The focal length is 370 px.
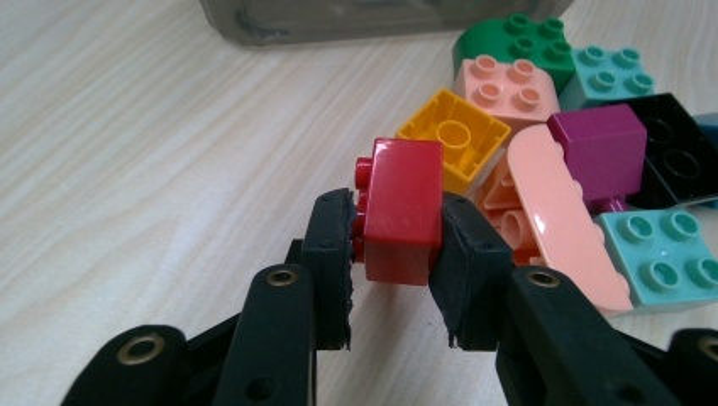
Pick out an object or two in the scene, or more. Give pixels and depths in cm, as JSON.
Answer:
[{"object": "red brick", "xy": [405, 208], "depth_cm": 9.2}]

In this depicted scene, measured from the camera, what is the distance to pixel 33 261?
0.127 meters

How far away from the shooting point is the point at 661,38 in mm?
209

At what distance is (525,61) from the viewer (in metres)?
0.156

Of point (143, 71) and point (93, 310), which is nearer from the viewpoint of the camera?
point (93, 310)

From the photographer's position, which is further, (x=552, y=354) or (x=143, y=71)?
(x=143, y=71)

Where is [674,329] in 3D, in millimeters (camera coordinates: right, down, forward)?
(110, 44, 127)

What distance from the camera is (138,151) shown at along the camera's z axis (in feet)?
0.496

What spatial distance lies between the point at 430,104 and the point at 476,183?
3.6 cm

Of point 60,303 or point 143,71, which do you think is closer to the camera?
point 60,303

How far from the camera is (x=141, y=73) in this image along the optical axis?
0.173 metres

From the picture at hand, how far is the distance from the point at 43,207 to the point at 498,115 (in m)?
0.178

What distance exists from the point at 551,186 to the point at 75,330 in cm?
15.9

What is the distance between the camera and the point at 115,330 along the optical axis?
11.7cm

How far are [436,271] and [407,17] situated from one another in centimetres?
13.8

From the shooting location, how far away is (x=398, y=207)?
0.304ft

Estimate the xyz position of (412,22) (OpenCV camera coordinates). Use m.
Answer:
(0.027, -0.090, 0.181)

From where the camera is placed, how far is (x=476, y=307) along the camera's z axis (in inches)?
3.03
